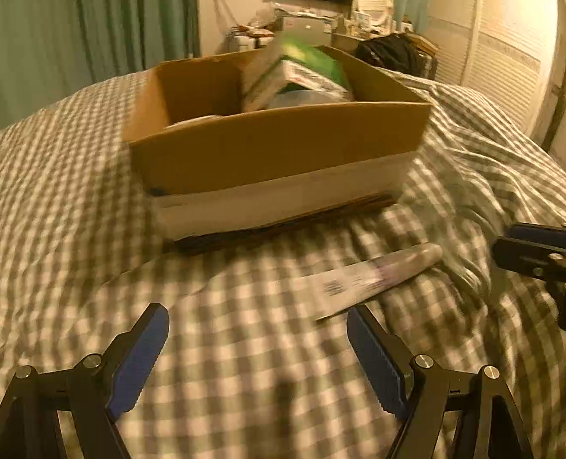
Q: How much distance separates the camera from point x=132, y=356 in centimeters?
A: 6.9 cm from the camera.
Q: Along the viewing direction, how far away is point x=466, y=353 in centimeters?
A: Depth: 14.5 cm.
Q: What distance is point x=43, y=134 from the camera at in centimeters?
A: Estimated at 30.5 cm.
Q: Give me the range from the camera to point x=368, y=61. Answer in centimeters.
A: Looks like 115.6 cm.
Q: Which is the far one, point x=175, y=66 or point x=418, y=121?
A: My answer is point x=175, y=66.
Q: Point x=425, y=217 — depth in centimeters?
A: 22.6 cm from the camera.
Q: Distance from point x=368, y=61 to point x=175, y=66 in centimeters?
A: Approximately 129.9 cm.
